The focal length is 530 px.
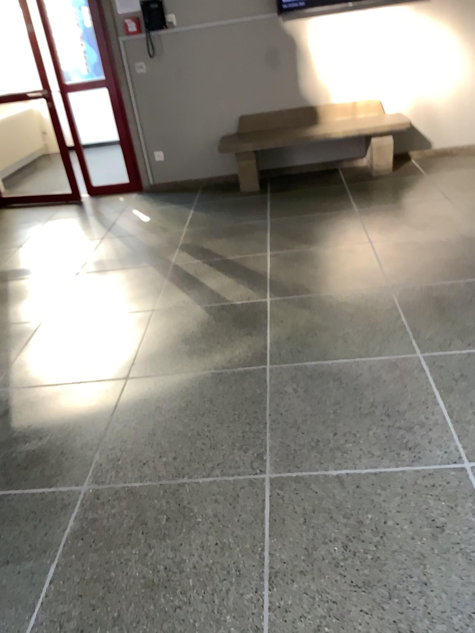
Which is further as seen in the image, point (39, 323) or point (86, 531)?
point (39, 323)

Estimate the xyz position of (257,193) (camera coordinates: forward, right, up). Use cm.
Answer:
(493, 17, 113)

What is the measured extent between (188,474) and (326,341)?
3.29ft

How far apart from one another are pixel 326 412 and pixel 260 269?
1.49 meters

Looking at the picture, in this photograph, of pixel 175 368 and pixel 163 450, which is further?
pixel 175 368

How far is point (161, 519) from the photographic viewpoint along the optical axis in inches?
71.3

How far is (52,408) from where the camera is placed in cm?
245

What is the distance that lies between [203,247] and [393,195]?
165 cm

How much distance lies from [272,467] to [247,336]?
930 millimetres

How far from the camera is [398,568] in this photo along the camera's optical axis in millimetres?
1535

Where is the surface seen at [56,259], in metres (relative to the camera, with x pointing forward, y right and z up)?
(4.11, -1.40, 0.42)

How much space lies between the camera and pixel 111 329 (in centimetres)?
303

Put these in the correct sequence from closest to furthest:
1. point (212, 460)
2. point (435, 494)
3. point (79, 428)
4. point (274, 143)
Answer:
point (435, 494) < point (212, 460) < point (79, 428) < point (274, 143)

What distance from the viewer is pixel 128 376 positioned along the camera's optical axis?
2.59 m

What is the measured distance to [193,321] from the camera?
297cm

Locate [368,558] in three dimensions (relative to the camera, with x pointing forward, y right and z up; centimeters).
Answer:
(158, 39, -72)

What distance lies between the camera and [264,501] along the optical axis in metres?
1.81

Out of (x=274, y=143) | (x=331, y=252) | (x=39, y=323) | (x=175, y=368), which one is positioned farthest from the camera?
(x=274, y=143)

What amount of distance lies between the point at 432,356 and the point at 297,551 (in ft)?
3.81

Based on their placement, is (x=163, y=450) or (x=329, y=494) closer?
(x=329, y=494)

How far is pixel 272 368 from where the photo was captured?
8.16 feet

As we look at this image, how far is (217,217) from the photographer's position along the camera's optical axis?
4492 millimetres

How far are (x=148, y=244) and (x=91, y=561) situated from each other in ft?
9.16
